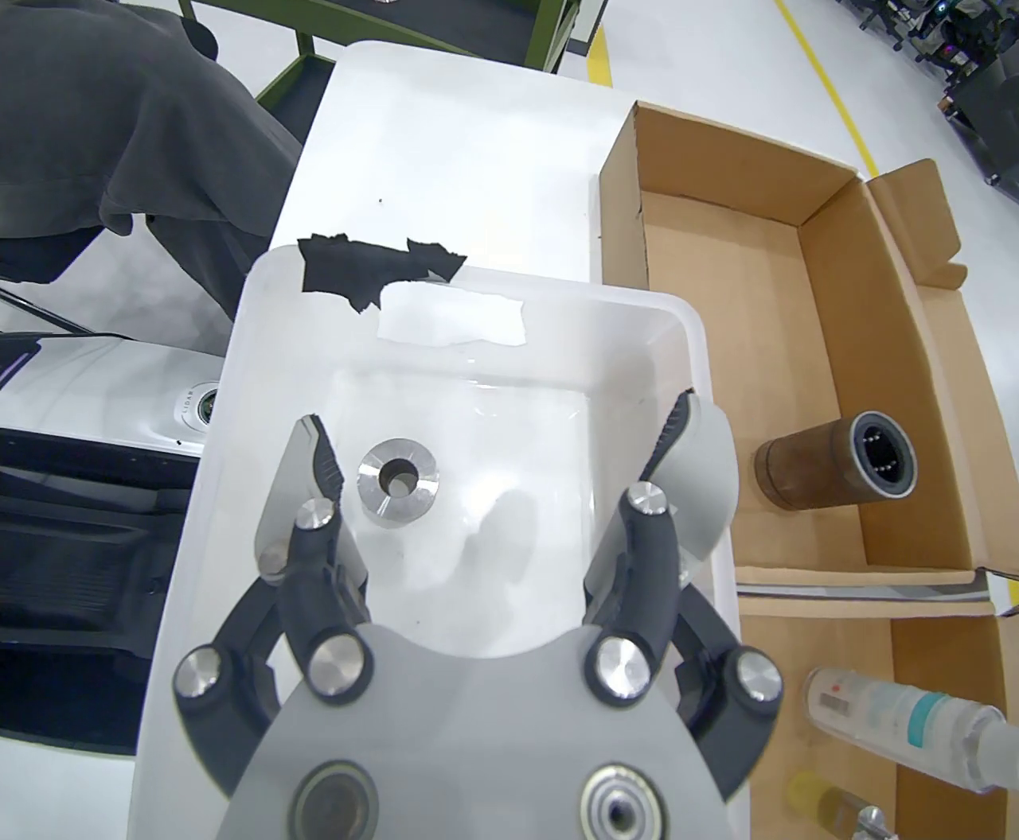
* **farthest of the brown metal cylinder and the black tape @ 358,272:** The brown metal cylinder.
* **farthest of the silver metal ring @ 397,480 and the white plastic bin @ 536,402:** The white plastic bin.
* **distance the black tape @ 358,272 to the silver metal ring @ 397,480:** 9.8cm.
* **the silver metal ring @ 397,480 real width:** 3.7cm.
